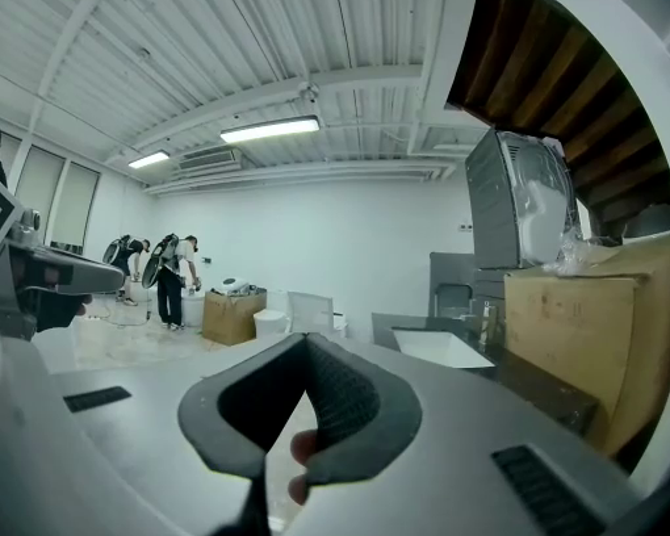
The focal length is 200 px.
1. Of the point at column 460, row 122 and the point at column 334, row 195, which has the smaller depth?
point at column 460, row 122
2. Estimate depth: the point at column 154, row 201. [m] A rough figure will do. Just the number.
3.6
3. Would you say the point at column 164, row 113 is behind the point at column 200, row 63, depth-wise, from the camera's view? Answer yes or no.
yes
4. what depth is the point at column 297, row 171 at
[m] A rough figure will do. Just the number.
2.7
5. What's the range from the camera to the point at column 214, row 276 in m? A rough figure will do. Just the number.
3.3
